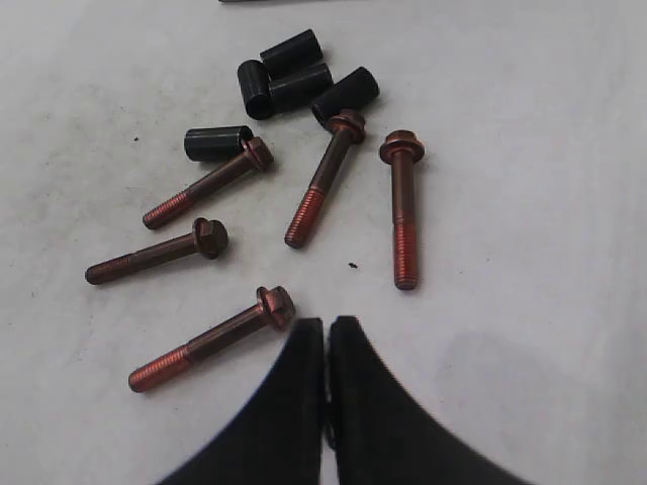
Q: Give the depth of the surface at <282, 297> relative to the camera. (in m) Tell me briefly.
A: Relative to the camera, the surface at <282, 297> sits at a depth of 0.20 metres.
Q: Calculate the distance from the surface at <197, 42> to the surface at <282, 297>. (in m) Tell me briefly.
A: As the crow flies, the surface at <197, 42> to the surface at <282, 297> is 0.23 metres.
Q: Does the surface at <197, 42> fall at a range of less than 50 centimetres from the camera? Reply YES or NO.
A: YES
